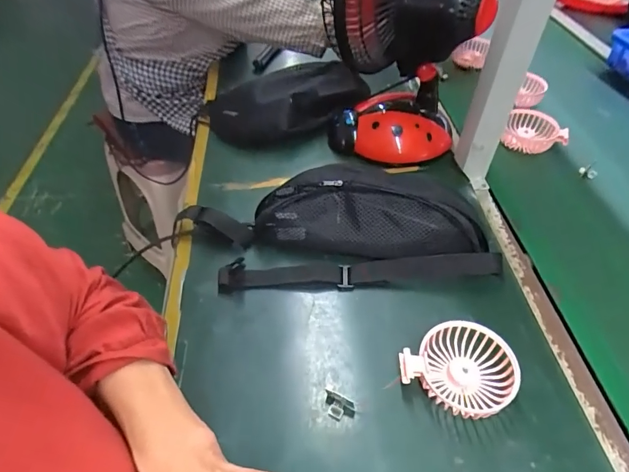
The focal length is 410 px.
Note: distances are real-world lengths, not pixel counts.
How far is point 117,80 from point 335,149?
545 mm

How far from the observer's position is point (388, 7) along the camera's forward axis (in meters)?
0.483

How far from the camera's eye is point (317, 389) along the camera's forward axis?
15.97 inches

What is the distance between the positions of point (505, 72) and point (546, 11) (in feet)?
0.223

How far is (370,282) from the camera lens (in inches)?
18.96

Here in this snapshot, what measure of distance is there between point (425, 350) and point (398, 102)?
1.334ft

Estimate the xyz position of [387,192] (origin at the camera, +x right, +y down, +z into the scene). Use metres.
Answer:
(0.086, -0.051, 0.484)

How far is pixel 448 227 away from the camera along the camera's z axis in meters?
0.467

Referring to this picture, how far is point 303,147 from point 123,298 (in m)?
0.389

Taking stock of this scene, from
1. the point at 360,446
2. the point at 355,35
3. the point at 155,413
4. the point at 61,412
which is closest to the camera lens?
the point at 61,412

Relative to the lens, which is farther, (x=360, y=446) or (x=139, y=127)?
(x=139, y=127)

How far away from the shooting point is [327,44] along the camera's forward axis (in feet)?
2.392

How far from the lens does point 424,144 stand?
623 mm

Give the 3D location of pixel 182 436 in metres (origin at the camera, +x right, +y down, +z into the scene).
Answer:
(-0.100, 0.152, 0.313)

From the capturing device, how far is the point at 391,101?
2.124 ft

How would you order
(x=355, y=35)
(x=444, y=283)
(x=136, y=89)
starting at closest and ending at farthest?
(x=444, y=283), (x=355, y=35), (x=136, y=89)

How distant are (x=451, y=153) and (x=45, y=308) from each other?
0.542m

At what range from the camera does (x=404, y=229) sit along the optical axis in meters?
0.479

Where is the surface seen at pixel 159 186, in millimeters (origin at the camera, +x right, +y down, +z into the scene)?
(-409, -131, 1088)

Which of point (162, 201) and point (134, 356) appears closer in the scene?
point (134, 356)

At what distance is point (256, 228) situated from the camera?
51.5 cm

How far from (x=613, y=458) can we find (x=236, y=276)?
403mm

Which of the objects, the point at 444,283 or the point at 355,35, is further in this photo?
the point at 355,35
